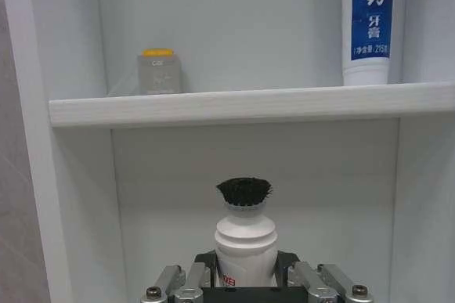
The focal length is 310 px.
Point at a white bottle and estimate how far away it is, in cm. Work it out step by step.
Location: (366, 16)
Edges: (343, 41), (390, 41)
Size in the image = 390 - 343 = 47 px
True size ≈ 3.3 cm
Distance from the camera = focal length * true size / size in the image = 310 * 3.3 / 47 = 21.8 cm
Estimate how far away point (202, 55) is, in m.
0.27
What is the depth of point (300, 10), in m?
0.26
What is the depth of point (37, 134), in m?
0.19
